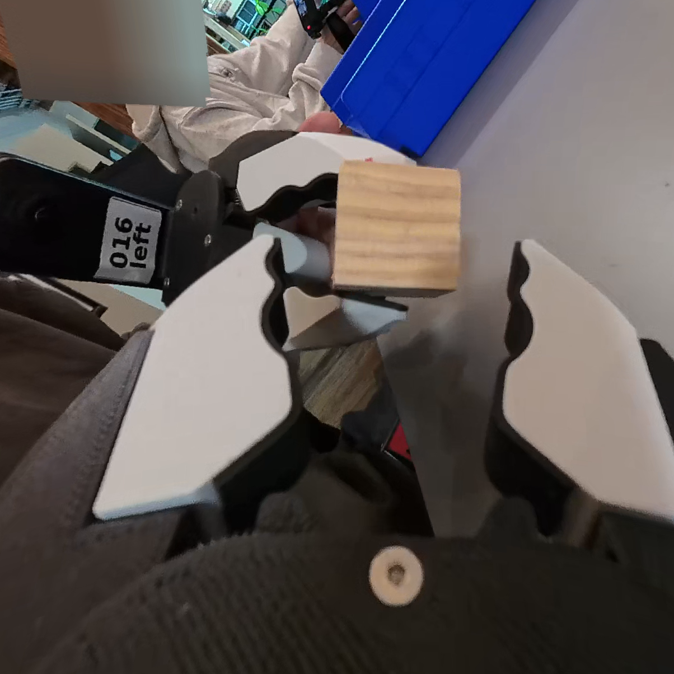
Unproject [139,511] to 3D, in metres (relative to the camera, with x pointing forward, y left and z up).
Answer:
(0.069, 0.025, -0.022)

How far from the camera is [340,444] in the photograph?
40.2 centimetres

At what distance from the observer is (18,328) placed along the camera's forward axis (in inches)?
11.79

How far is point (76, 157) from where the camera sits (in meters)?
4.759

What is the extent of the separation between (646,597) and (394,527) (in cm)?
22.7

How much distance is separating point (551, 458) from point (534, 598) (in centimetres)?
2.2

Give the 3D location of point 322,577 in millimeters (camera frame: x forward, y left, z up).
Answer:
(56, 1, -26)

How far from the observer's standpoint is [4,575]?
6.5 cm

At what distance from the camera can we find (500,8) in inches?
14.16

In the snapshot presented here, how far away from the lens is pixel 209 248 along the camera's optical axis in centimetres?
21.3

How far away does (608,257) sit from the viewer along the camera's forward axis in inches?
7.24

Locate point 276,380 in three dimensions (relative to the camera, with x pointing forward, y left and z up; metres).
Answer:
(0.084, 0.010, -0.007)

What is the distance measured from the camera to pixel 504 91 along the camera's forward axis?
0.338 meters

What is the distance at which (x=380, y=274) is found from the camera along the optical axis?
5.25 inches
